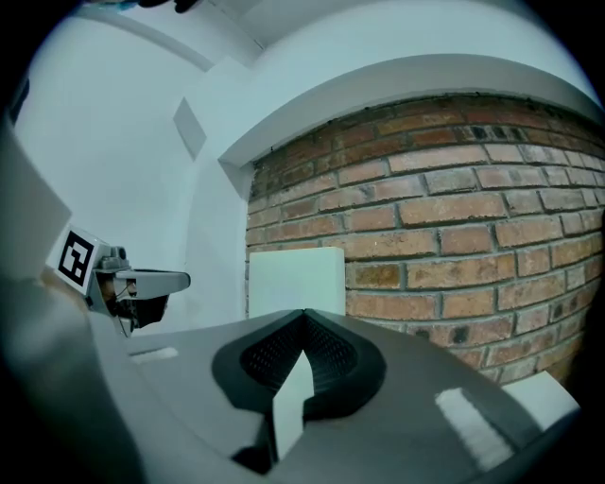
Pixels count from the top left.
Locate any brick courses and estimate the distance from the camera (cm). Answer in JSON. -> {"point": [375, 276], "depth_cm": 25.8}
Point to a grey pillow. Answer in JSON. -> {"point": null}
